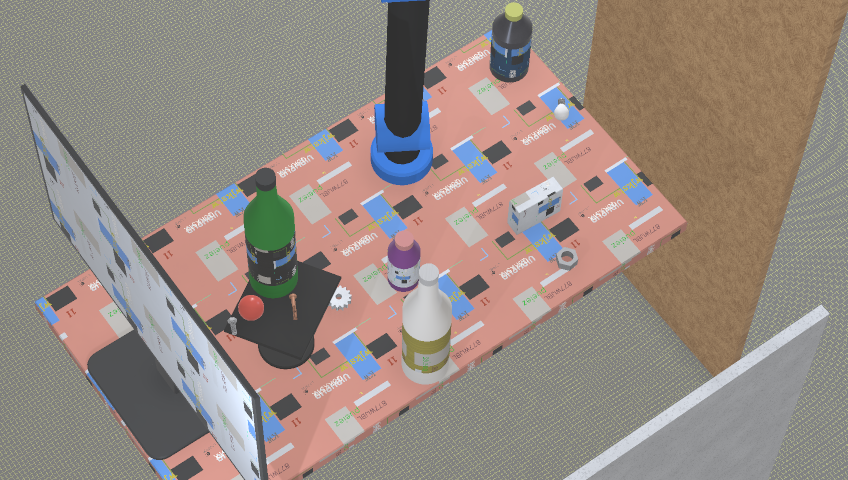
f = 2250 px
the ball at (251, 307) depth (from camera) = 3.45 metres.
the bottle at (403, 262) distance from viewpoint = 3.59 metres.
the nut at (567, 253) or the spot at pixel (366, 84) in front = The nut at (567, 253).
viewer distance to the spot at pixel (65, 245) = 4.72 metres.
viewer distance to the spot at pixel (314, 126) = 4.88 metres.
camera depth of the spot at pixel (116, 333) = 3.62 metres.
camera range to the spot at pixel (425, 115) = 3.67 metres.
